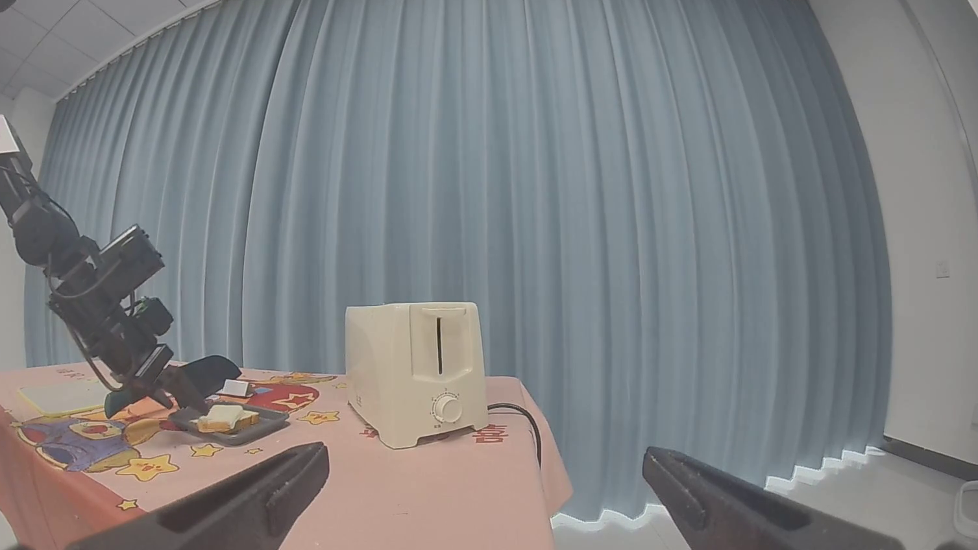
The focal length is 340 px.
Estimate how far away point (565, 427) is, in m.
1.216
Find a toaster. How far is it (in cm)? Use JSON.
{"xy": [413, 356], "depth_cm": 36.3}
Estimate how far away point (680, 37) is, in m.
1.282
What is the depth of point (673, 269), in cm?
123.0
